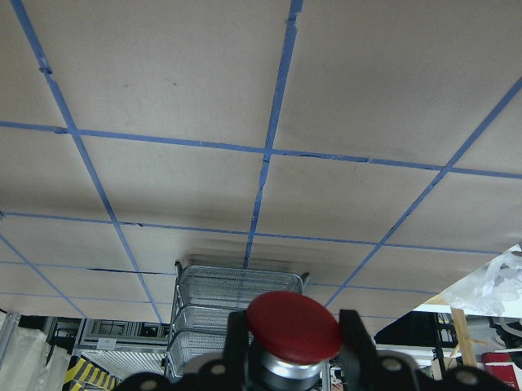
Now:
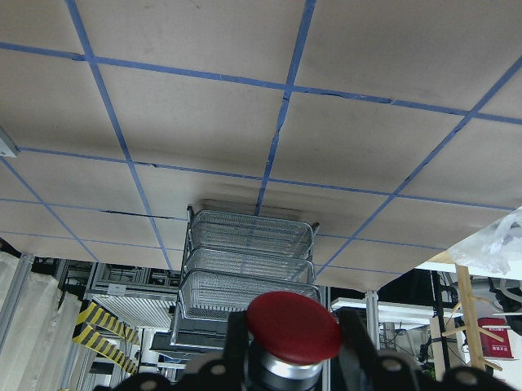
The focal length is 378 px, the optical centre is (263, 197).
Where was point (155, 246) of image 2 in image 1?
[144, 300]
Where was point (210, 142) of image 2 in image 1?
[195, 202]
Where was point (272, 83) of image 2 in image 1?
[252, 147]
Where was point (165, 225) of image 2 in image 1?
[154, 280]
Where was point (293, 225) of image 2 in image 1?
[282, 276]
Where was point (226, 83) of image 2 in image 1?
[207, 149]
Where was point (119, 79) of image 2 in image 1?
[102, 148]
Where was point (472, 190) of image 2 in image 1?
[457, 237]
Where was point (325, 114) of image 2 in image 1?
[305, 173]
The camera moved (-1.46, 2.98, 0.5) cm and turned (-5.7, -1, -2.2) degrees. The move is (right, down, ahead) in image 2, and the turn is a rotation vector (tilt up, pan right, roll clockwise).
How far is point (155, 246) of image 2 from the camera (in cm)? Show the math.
Match in image 1: (144, 300)
Lens distortion: small
Without the rotation = (144, 300) rotated by (5.7, 1, 2.2) degrees = (151, 256)
Parallax in y = 256 − 246 = 10 px
Pixels from centre = 256 − 197 = 59 px
Depth = (focal length × move down − pixels from centre × move ahead) / parallax = (378 × 2.98 − 59 × 0.5) / 10 = (1126.44 − 29.5) / 10 = 1096.94 / 10 = 109.7 cm
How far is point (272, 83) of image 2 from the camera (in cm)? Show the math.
Match in image 1: (252, 147)
Lens distortion: small
Without the rotation = (252, 147) rotated by (5.7, 1, 2.2) degrees = (261, 108)
Parallax in y = 108 − 83 = 25 px
Pixels from centre = 108 − 197 = -89 px
Depth = (focal length × move down − pixels from centre × move ahead) / parallax = (378 × 2.98 − (-89) × 0.5) / 25 = (1126.44 − (-44.5)) / 25 = 1170.94 / 25 = 46.8 cm
